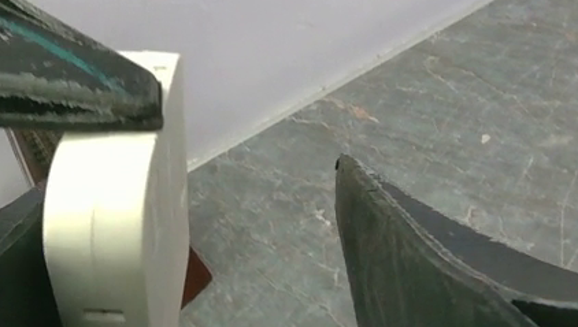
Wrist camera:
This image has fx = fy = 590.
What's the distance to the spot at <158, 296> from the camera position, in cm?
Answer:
Approximately 10.7 cm
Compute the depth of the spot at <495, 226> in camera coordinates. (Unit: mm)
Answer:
Approximately 440 mm
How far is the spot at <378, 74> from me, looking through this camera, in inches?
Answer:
Approximately 23.5 in
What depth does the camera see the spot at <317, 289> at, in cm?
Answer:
Approximately 43.3 cm
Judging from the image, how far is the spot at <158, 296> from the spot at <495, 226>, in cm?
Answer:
Approximately 37.2 cm
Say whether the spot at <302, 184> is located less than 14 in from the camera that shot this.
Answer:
Nope
